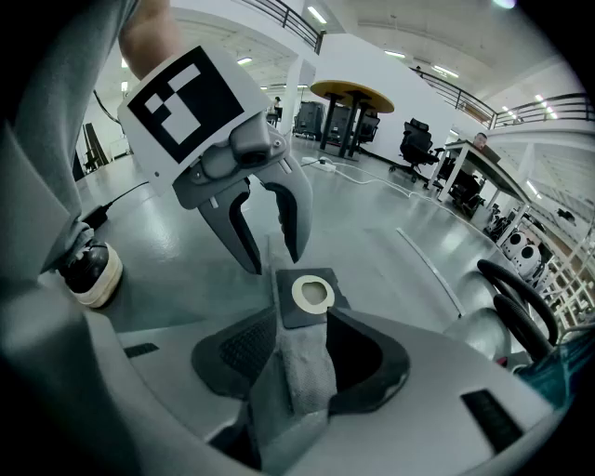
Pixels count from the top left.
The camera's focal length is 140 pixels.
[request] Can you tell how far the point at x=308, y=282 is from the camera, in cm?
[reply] 21
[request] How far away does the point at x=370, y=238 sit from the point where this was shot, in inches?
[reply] 13
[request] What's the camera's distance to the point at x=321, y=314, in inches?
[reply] 7
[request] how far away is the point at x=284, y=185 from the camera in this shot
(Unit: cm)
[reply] 13
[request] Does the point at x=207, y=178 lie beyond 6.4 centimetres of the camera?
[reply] Yes
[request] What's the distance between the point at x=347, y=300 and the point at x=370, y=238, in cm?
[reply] 19
